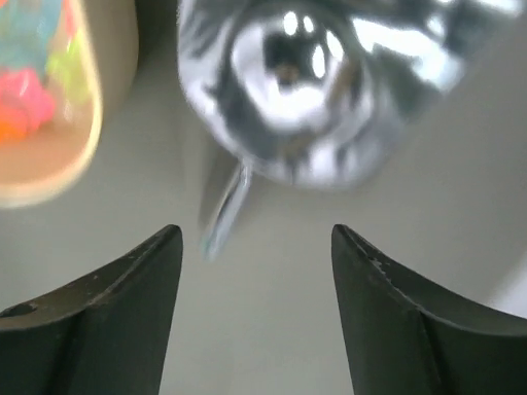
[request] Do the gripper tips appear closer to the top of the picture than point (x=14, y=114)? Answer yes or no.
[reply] No
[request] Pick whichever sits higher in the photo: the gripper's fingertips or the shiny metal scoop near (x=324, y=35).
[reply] The shiny metal scoop near (x=324, y=35)
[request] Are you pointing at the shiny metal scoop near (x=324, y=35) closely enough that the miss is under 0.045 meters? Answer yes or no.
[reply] No
